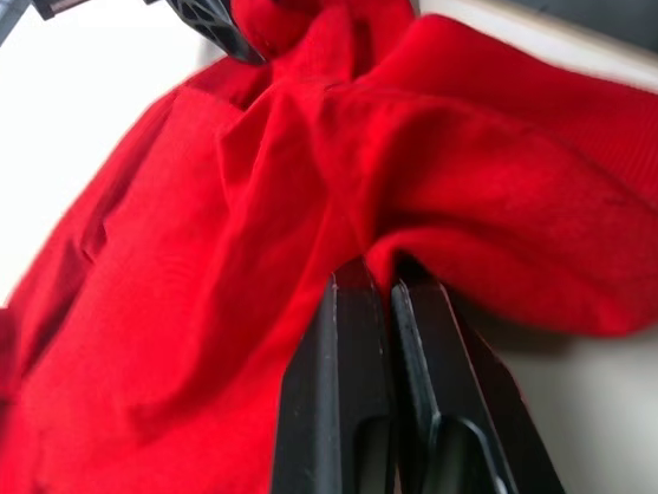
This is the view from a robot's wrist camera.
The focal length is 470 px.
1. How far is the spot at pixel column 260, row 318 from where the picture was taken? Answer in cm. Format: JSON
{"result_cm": 9.8}
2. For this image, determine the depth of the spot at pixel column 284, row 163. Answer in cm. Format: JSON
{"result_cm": 9.2}
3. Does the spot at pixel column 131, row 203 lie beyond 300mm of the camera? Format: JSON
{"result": false}
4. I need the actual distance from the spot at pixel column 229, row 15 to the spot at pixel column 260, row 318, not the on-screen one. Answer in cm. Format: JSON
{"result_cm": 11.4}
